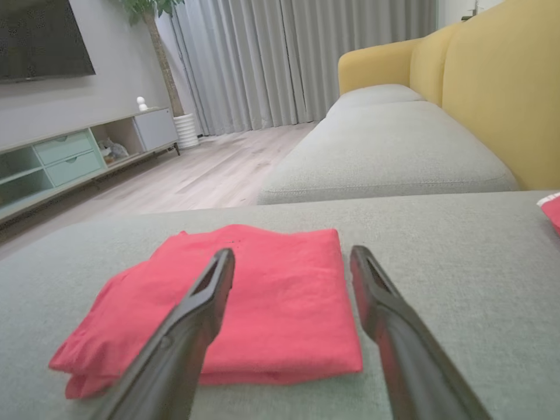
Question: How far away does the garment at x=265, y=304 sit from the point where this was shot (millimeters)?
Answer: roughly 202 millimeters

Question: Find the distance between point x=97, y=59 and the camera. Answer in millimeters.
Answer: roughly 2638 millimeters

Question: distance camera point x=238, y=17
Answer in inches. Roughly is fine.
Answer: roughly 134 inches

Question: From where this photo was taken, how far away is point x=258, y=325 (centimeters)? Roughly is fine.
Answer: roughly 19 centimeters

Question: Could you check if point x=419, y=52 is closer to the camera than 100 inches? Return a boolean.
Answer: true

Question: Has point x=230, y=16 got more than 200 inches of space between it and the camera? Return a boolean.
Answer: false

